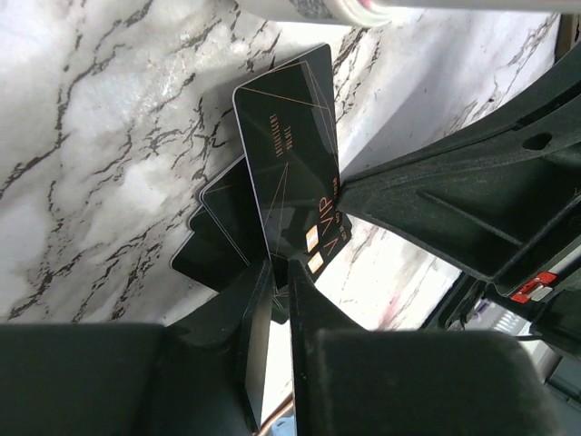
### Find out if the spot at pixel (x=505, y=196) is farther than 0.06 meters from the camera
yep

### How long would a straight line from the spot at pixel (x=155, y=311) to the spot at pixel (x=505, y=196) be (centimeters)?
about 14.8 centimeters

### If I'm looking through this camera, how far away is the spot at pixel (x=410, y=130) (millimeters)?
about 193 millimeters

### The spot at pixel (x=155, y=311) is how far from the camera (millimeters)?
about 129 millimeters

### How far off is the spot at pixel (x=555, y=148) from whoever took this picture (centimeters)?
about 12.5 centimeters

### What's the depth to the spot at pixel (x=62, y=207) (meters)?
about 0.094 meters

